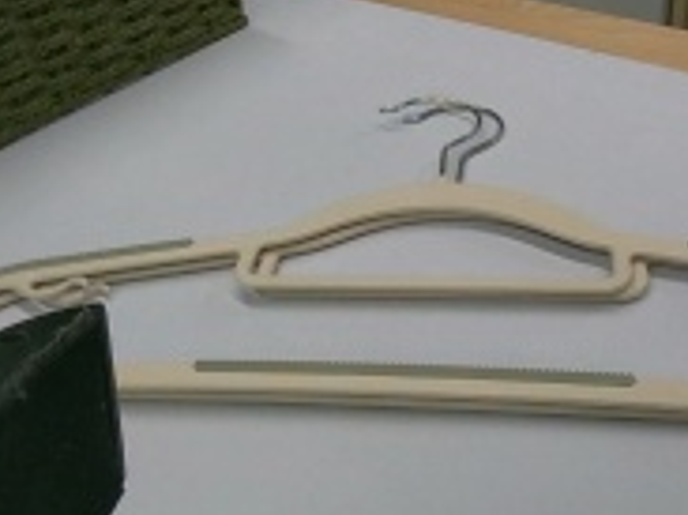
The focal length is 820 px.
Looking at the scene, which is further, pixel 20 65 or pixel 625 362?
pixel 20 65

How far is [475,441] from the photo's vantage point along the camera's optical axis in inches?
9.96

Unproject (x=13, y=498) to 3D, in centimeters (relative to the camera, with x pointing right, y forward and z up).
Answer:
(-2.8, 7.3, -2.1)

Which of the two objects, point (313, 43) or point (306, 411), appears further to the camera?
point (313, 43)

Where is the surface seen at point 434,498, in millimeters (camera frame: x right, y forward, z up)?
(27, 240, -72)

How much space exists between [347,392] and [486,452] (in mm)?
51

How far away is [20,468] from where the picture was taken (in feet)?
0.244

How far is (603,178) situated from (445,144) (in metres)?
0.080

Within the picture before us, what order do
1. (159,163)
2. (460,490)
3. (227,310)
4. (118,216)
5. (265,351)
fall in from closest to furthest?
(460,490) < (265,351) < (227,310) < (118,216) < (159,163)

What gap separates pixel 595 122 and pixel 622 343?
157mm

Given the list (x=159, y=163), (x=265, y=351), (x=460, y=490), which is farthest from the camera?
(x=159, y=163)

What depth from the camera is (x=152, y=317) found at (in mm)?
326

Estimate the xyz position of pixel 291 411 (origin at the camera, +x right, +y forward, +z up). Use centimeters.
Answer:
(-1.7, 27.6, -5.2)

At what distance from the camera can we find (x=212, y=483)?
25.7cm

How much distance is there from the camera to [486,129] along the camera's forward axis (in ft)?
1.326

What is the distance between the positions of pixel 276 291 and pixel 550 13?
34.0 cm

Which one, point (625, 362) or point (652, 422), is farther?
point (625, 362)

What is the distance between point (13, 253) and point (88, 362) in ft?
1.026

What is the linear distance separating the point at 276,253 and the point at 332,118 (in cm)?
11.8

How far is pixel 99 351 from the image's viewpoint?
89 mm

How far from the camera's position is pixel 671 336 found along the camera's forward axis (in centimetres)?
27.6

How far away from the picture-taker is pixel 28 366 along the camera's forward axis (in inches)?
3.06

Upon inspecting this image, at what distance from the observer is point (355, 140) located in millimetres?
413
